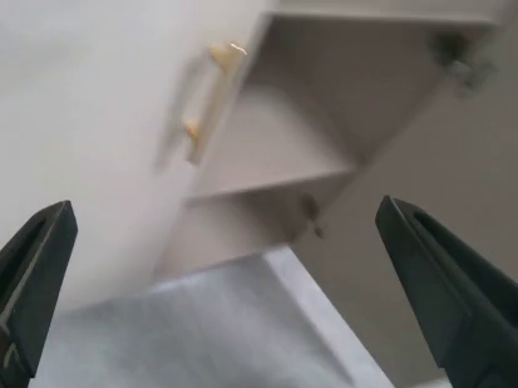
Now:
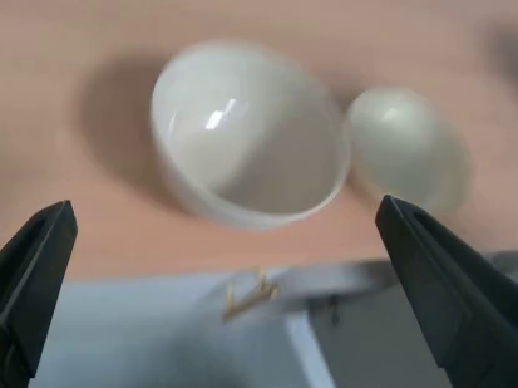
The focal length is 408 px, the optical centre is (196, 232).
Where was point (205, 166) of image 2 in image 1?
out of view
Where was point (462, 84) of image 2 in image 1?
out of view
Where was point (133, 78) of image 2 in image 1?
out of view
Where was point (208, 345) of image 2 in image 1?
[194, 300]
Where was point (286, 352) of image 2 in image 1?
[278, 294]
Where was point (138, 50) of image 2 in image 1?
out of view
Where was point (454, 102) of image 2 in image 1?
out of view
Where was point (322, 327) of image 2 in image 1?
[309, 249]
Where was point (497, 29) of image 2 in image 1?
out of view
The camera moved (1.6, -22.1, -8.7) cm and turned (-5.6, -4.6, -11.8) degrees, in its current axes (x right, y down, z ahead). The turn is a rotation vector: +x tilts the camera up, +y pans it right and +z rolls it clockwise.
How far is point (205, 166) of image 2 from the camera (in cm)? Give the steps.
Same point in image 1: out of view, so can't triangulate
Estimated depth ~ 32.3 cm
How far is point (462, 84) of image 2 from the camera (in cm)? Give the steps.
Same point in image 1: out of view, so can't triangulate
Estimated depth ~ 53.8 cm
